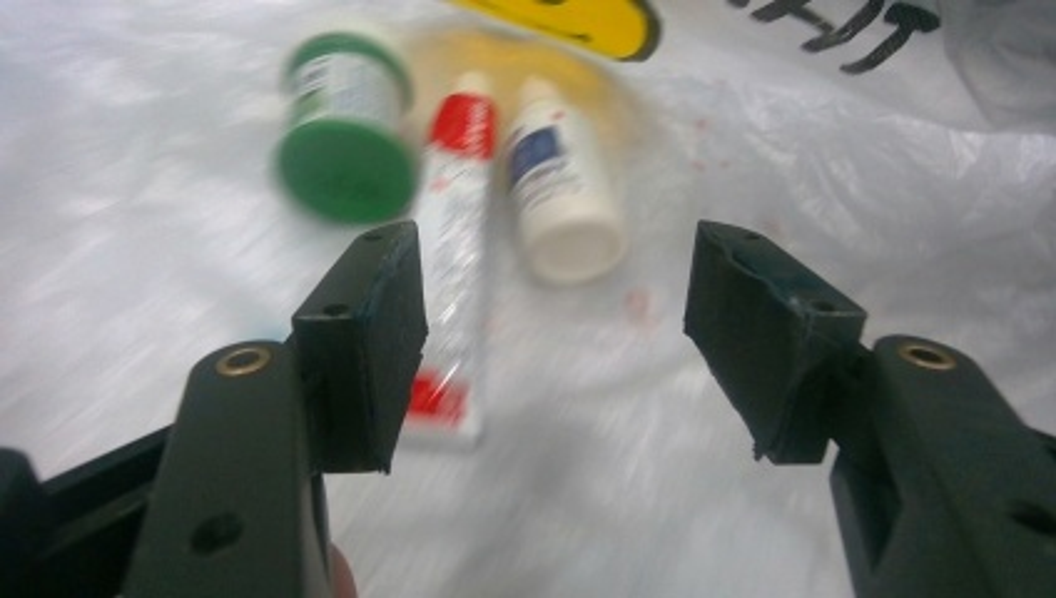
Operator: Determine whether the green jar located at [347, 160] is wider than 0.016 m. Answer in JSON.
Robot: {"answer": true}
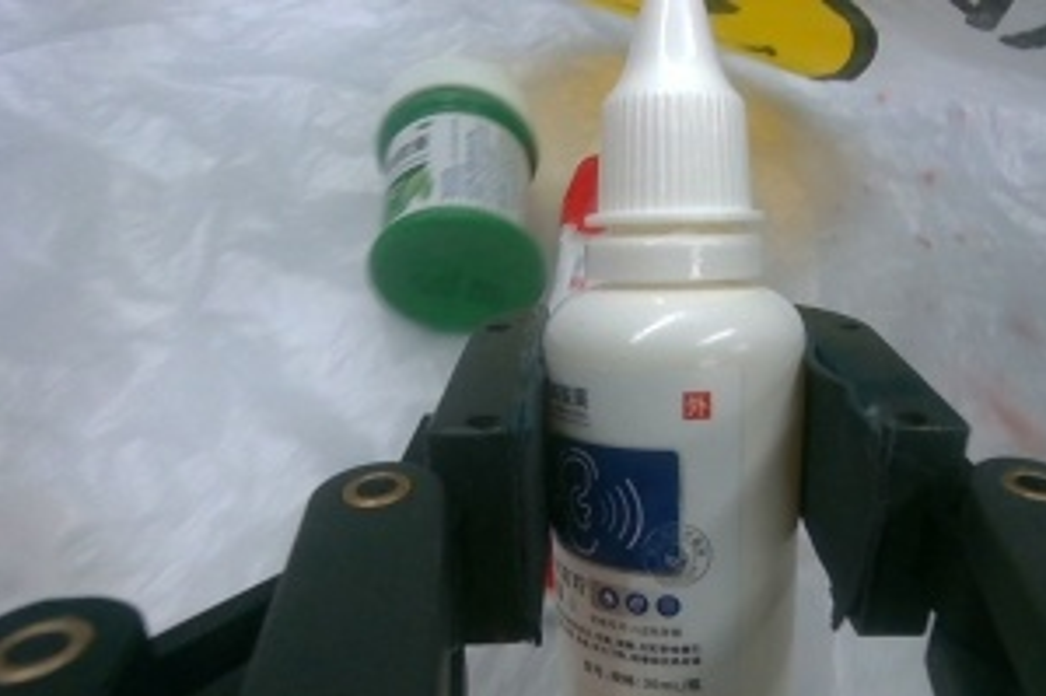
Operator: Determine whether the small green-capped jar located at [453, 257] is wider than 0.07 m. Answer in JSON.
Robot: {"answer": false}
